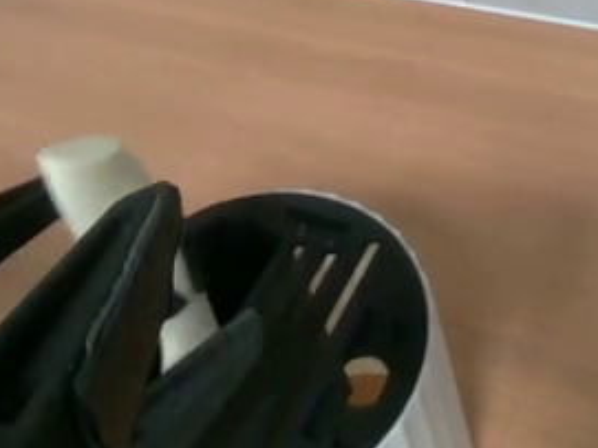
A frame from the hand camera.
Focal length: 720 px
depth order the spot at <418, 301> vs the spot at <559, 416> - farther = The spot at <559, 416>.
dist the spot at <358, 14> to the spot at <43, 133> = 340 millimetres.
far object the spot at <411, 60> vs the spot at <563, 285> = The spot at <411, 60>.
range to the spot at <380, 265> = 313 millimetres.
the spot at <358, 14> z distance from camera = 757 millimetres.
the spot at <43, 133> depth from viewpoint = 754 millimetres.
